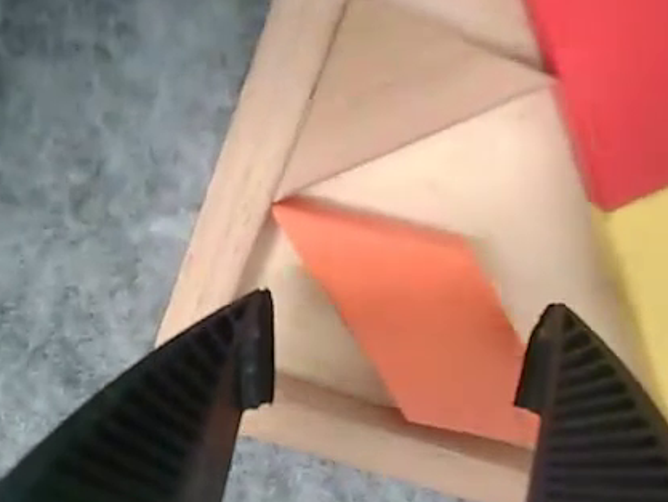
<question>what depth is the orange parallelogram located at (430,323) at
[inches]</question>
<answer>About 5.1 in.</answer>
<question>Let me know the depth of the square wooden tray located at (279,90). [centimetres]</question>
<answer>About 11.4 cm.</answer>
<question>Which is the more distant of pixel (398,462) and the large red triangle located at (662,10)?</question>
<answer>Pixel (398,462).</answer>
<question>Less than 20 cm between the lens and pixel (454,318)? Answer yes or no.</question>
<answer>Yes.</answer>
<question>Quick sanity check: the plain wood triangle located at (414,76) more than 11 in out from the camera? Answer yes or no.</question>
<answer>No.</answer>
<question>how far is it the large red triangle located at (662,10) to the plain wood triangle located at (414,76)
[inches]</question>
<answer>About 1.5 in.</answer>
